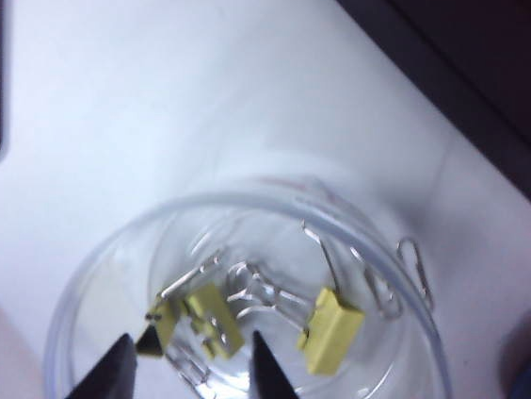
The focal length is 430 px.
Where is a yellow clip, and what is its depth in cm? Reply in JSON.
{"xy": [335, 323], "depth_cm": 15.0}
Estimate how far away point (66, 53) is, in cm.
17.3
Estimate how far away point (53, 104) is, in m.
0.176
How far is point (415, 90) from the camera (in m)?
0.148
